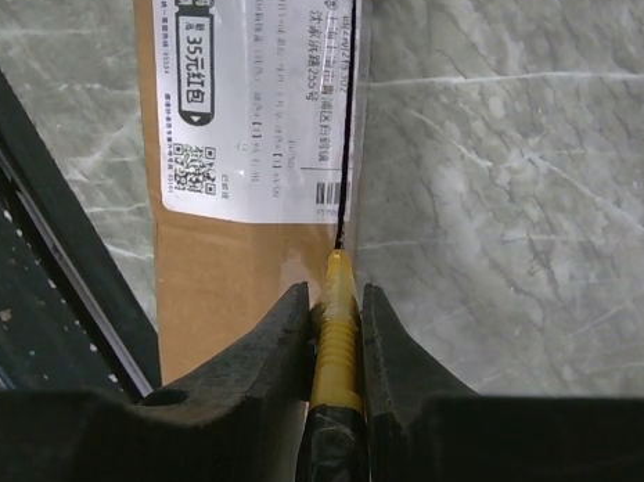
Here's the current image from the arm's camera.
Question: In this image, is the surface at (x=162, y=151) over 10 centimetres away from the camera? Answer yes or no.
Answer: Yes

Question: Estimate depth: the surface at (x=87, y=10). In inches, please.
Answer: 9.8 inches.

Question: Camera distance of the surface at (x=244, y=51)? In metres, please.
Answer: About 0.167 metres from the camera.

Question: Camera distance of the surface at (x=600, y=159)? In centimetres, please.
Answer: About 23.8 centimetres.

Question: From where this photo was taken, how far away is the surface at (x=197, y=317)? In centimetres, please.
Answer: Approximately 20.6 centimetres.

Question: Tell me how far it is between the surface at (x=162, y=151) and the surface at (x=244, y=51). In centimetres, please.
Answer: I'd say 4.4 centimetres.

